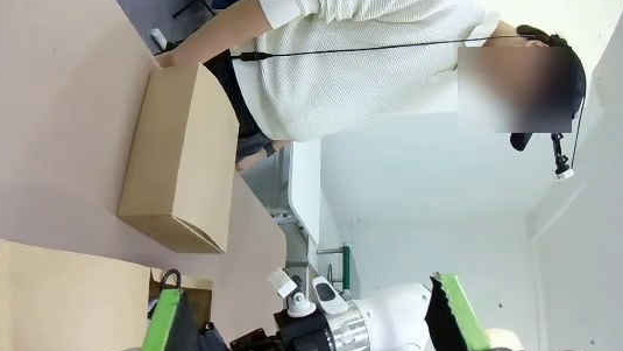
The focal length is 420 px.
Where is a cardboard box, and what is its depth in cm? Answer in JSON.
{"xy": [177, 190], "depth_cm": 52.3}
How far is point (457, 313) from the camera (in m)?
0.11
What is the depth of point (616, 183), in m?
2.24
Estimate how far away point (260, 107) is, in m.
0.98
